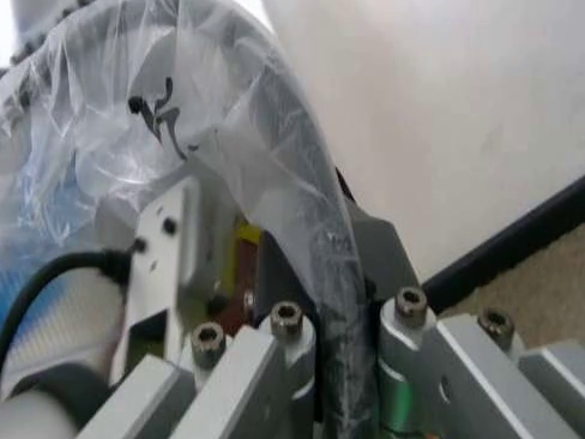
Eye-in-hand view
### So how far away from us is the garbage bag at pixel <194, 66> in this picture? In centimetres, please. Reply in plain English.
Roughly 11.8cm from the viewpoint.

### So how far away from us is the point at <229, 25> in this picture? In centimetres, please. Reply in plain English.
Roughly 11.2cm from the viewpoint.

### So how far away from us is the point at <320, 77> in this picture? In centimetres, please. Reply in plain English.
Roughly 39.6cm from the viewpoint.

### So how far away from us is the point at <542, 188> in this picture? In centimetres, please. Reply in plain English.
Roughly 50.4cm from the viewpoint.

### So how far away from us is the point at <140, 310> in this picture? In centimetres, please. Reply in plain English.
Roughly 15.3cm from the viewpoint.

